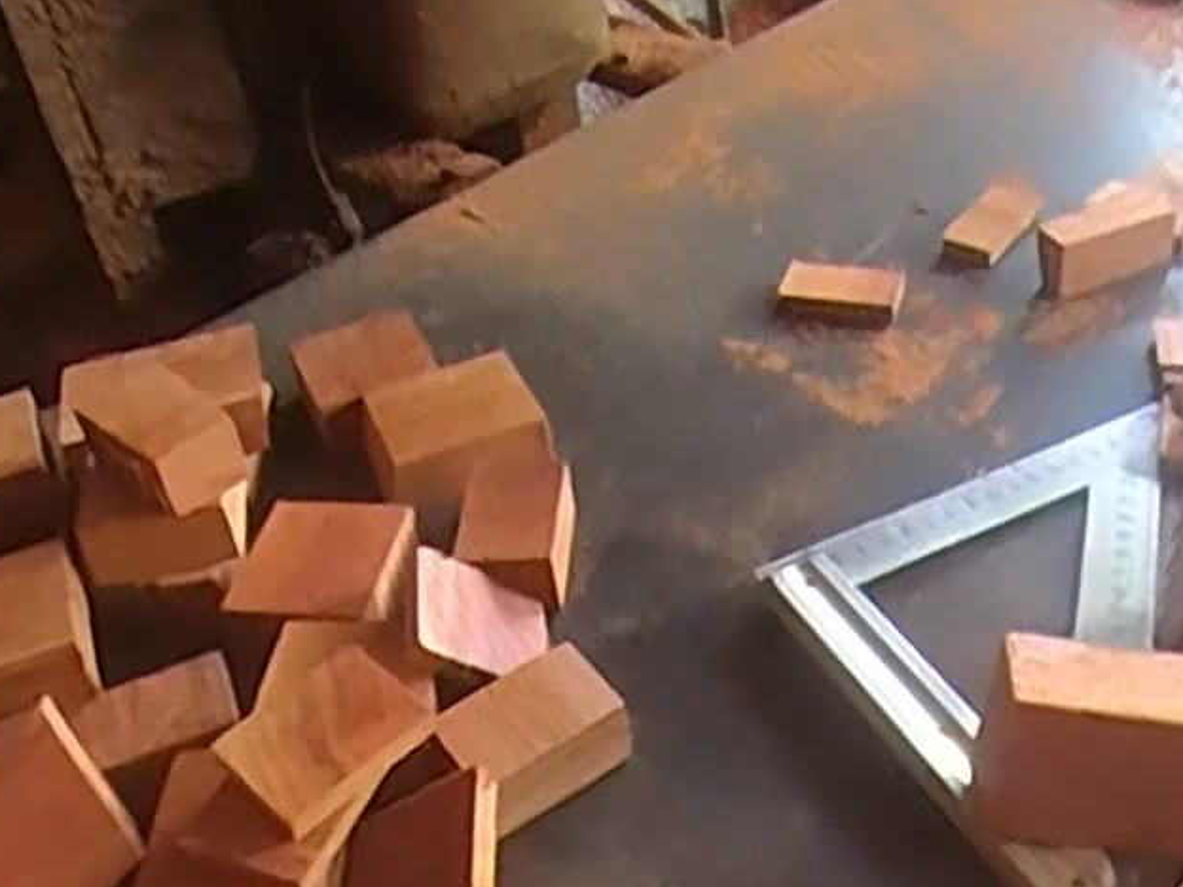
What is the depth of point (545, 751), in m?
0.449
